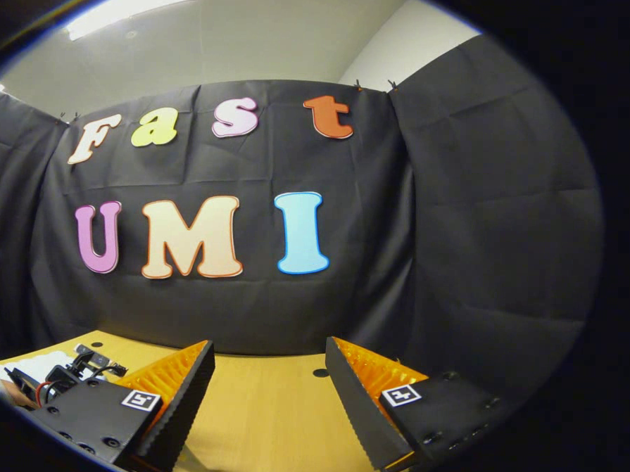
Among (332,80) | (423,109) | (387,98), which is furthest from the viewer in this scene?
(332,80)

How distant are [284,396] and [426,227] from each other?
81.8 centimetres

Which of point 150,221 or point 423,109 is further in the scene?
point 423,109

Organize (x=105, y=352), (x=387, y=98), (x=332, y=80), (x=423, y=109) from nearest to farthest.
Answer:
(x=105, y=352), (x=423, y=109), (x=387, y=98), (x=332, y=80)

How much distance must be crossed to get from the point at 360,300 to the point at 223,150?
82.4 centimetres

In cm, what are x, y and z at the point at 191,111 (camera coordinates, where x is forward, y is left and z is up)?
(73.4, 50.1, 63.7)

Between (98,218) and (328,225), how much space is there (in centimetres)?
91.9

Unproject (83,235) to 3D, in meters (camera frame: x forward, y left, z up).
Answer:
(0.539, 0.916, 0.014)

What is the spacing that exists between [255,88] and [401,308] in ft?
4.181

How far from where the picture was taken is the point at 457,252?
0.664 metres

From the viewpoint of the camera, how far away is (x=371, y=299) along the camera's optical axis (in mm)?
811

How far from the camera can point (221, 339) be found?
659 millimetres

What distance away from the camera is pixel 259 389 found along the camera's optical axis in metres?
0.486

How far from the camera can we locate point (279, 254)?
2.427 feet

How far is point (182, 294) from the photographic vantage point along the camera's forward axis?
647 millimetres

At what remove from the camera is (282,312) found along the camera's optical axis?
0.714 meters

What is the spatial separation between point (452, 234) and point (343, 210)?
419 millimetres

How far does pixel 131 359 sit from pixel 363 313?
2.906 feet

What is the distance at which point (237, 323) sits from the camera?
0.677 metres

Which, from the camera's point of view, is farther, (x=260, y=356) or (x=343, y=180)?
(x=343, y=180)

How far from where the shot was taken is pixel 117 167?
2.045ft

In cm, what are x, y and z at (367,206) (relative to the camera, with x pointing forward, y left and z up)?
(83.5, -20.4, 12.6)
